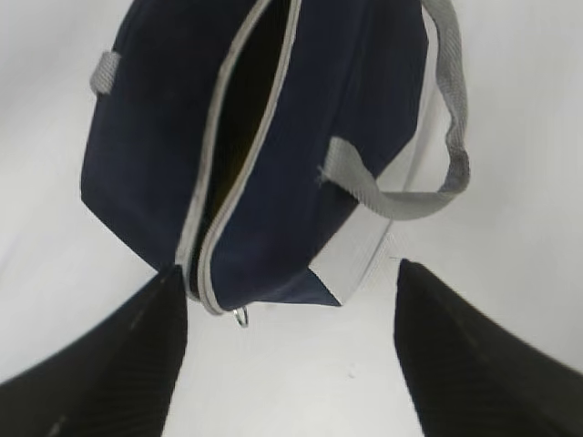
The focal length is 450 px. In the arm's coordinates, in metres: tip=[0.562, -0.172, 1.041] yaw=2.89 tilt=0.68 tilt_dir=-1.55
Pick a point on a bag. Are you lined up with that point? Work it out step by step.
Bag: pixel (318, 137)
Going straight down, the gripper lands at: (348, 301)
Offset right in the image ~ 0.004 m
Offset up in the image ~ 0.061 m
Image right, in the arm's axes = (cos(yaw), sin(yaw)) = (cos(2.89), sin(2.89)) = (-0.969, 0.249)
Image up, in the arm's axes = (-sin(yaw), cos(yaw)) = (-0.249, -0.969)
Move = offset right * image right + offset up * image up = 0.004 * (-0.969, 0.249) + 0.061 * (-0.249, -0.969) = (-0.019, -0.058) m
Target = tip + move = (0.562, -0.172) + (-0.019, -0.058) = (0.543, -0.230) m
Length of the move = sqrt((-0.019)**2 + (-0.058)**2) = 0.061 m
Lined up (within 0.02 m)? 0.061 >= 0.02, so no
